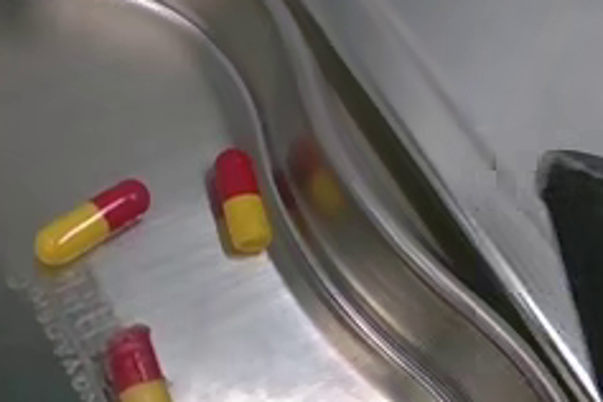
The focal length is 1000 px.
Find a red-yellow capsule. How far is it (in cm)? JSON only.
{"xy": [118, 204], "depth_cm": 18.5}
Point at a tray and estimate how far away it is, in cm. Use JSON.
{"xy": [62, 44], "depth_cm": 20.7}
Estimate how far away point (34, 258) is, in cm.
18.2
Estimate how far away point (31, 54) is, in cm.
20.5
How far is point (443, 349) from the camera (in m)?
0.16
